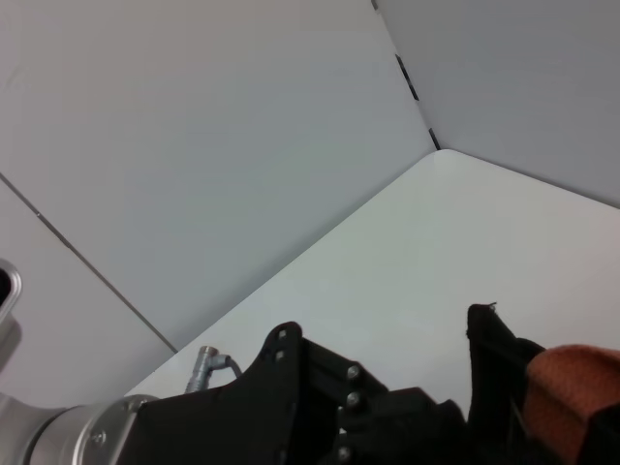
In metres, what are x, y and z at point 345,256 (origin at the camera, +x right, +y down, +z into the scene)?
(0.032, 0.025, 0.645)

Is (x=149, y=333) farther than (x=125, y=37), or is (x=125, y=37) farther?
(x=149, y=333)

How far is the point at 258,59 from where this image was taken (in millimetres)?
611

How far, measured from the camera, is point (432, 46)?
0.619 metres

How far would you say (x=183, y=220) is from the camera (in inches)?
24.96

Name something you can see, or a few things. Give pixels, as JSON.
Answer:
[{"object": "strap", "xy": [572, 397]}]

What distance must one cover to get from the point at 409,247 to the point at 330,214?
5.40 inches

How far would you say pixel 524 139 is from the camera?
1.918 ft

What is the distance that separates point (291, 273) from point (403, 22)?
11.89 inches

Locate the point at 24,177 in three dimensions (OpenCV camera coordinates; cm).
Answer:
(-27.4, -5.3, 55.6)

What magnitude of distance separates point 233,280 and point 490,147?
1.071 ft

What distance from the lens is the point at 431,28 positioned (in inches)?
23.60

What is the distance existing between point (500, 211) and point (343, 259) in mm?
171

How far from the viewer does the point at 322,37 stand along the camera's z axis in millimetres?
632

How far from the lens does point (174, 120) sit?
595 mm

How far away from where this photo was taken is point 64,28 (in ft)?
1.732
